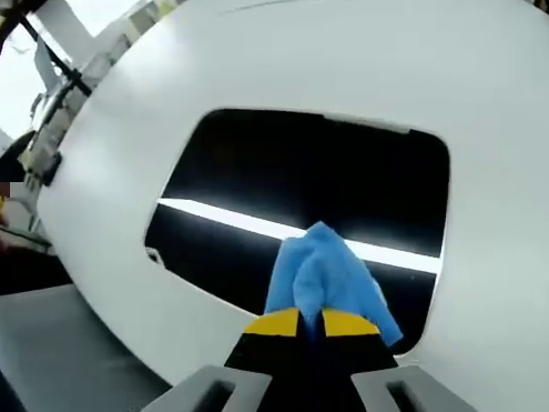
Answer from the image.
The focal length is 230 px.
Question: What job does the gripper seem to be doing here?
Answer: Probably wiping the dark shiny surface.

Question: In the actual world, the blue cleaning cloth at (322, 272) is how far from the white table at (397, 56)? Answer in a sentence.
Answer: The segment joining the blue cleaning cloth at (322, 272) and the white table at (397, 56) has a length of 23.7 centimeters.

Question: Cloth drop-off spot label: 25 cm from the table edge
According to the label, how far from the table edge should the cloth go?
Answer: 25 cm

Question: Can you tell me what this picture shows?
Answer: A gripper with yellow and black fingers holds a blue cloth over a dark, shiny, rounded rectangular object on a white surface.

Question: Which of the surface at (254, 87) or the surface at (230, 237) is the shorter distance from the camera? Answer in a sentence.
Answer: Checking the surface at (254, 87) against the surface at (230, 237), the one with less depth is the surface at (230, 237).

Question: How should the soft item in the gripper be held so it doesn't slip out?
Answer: Pinch it firmly between the fingertips.

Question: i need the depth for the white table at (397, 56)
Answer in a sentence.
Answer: Measured from the camera, the white table at (397, 56) is 19.0 centimeters away.

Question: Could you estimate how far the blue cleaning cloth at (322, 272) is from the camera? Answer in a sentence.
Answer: The camera is separated from the blue cleaning cloth at (322, 272) by 11.5 centimeters.

